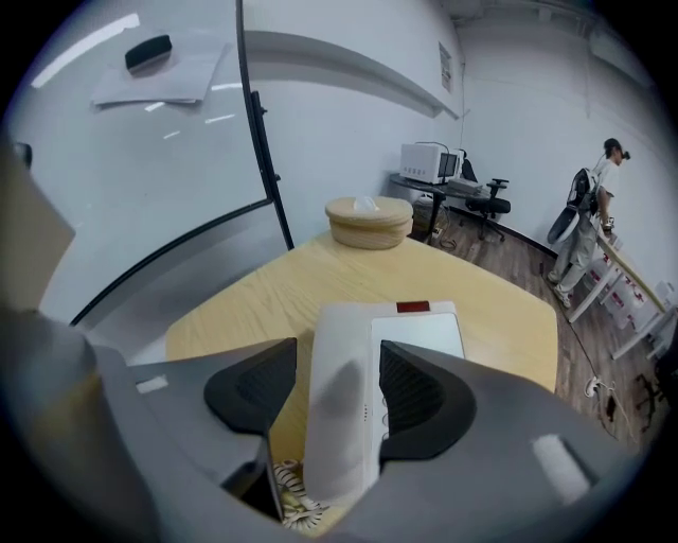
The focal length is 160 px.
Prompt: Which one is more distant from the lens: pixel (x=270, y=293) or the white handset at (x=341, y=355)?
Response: Pixel (x=270, y=293).

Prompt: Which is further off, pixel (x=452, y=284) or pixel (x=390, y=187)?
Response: Pixel (x=390, y=187).

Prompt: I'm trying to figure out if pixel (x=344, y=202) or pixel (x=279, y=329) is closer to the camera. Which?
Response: Pixel (x=279, y=329).

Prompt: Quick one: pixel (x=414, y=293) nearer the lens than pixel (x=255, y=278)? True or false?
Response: True.

